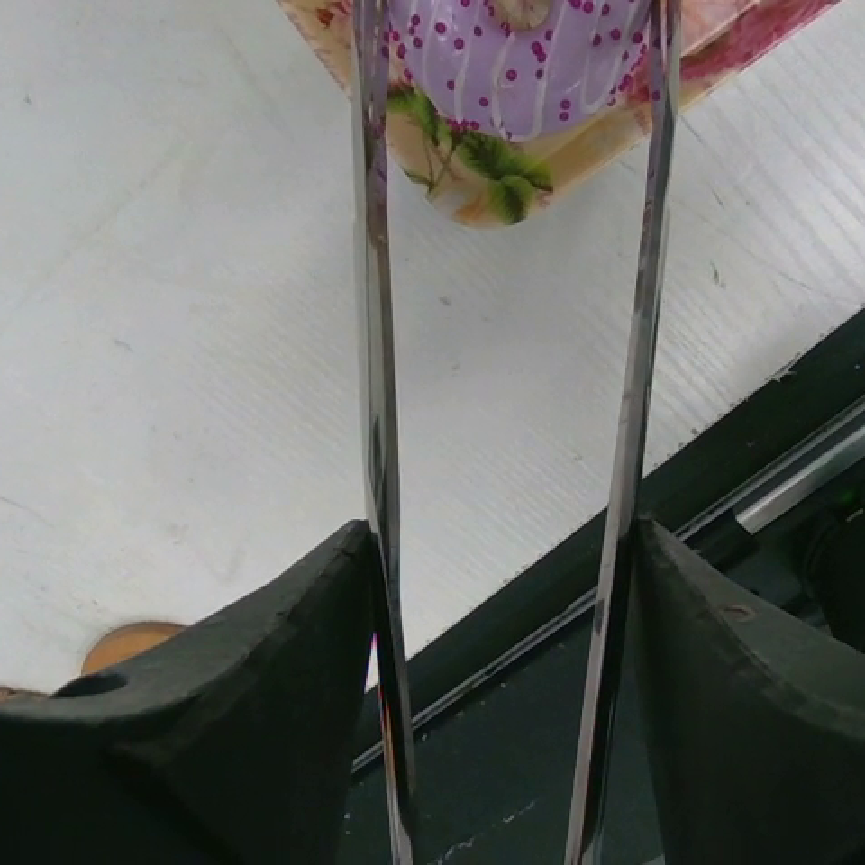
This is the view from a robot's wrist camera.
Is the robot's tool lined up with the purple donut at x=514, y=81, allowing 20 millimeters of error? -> no
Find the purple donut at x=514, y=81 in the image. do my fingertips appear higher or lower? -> lower
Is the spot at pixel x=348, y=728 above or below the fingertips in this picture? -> below
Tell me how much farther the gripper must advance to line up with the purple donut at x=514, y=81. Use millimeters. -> 111
